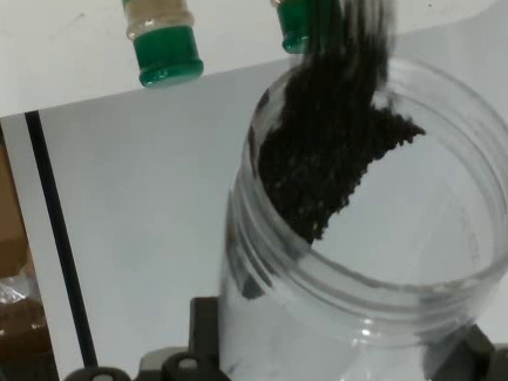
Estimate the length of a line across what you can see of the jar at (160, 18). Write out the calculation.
True size ~ 3.4 cm
Edges: (127, 25), (191, 13)
Size in the image = sqrt((191 - 127)**2 + (25 - 13)**2) = 65 px
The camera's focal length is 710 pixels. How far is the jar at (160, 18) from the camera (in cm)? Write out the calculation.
Distance = focal length * true size / size in the image = 710 * 3.4 / 65 = 37.1 cm
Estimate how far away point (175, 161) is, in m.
1.095
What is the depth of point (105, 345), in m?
1.119
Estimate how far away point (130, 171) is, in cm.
110.1
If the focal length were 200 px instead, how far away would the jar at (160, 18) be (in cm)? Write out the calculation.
Distance = focal length * true size / size in the image = 200 * 3.4 / 65 = 10.5 cm
